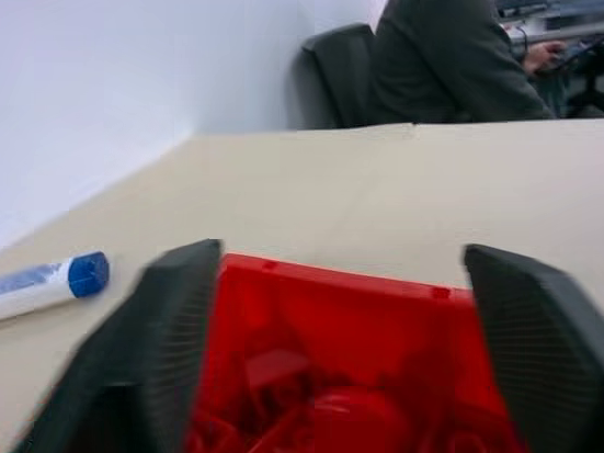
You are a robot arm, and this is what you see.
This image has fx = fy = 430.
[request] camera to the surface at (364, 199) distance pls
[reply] Around 46.9 centimeters
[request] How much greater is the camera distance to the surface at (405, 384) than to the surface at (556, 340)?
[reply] Around 13.8 centimeters
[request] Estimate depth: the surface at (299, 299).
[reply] Around 22.5 centimeters
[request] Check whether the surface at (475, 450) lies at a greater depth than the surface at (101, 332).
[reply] Yes
